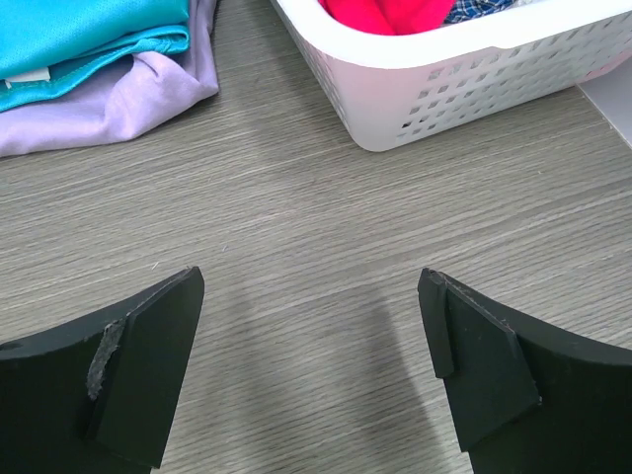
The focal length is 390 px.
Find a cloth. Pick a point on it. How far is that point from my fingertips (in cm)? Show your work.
Where the fingertips would meet: pixel (310, 283), depth ≈ 14.9 cm
Cloth: pixel (143, 89), depth ≈ 23.4 cm
Forward = object depth − fingertip depth = 23.4 − 14.9 = 8.5 cm
Right of the fingertips ≈ -10.3 cm
Down from the fingertips ≈ -10.8 cm
Straight-line distance = √(forward² + right² + down²) = √(8.5² + (-10.3)² + (-10.8)²) = 17.2 cm
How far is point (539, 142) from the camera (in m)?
0.243
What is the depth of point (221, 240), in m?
0.217
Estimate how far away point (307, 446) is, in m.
0.167
